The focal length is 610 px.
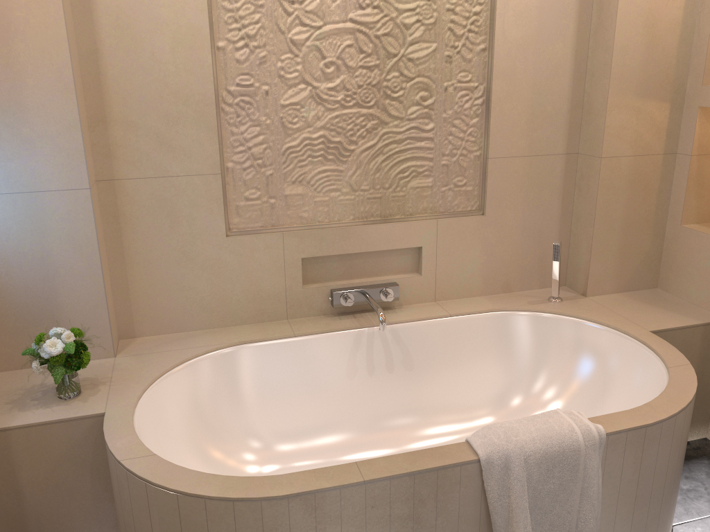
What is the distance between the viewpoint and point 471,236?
8.50ft

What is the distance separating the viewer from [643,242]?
8.73ft

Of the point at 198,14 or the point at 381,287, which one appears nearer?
the point at 198,14

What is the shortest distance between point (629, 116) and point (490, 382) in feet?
3.96

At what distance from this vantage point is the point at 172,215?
222 centimetres

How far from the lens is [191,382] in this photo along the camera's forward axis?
2.15 m

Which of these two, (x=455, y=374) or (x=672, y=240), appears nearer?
(x=455, y=374)

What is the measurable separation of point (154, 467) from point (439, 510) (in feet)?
2.42

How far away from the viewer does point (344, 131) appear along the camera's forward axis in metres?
2.34

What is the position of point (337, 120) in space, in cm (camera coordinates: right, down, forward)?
(-7, -55, 231)

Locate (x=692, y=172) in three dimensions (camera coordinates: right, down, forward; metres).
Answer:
(1.39, -0.39, 2.53)

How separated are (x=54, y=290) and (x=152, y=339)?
404 mm

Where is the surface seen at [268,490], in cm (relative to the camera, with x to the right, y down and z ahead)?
(-21, 54, 147)

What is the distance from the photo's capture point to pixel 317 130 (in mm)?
2307

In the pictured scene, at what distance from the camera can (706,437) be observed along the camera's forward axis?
257 cm

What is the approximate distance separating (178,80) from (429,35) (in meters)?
0.94

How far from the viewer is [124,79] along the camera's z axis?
6.72 feet

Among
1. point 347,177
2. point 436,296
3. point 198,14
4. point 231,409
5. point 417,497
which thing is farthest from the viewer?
point 436,296

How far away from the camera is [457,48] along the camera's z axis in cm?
236

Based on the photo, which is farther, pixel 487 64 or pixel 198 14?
pixel 487 64

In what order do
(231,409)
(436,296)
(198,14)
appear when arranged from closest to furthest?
(198,14) < (231,409) < (436,296)

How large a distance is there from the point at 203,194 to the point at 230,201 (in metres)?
0.11

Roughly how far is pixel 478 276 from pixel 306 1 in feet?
4.26
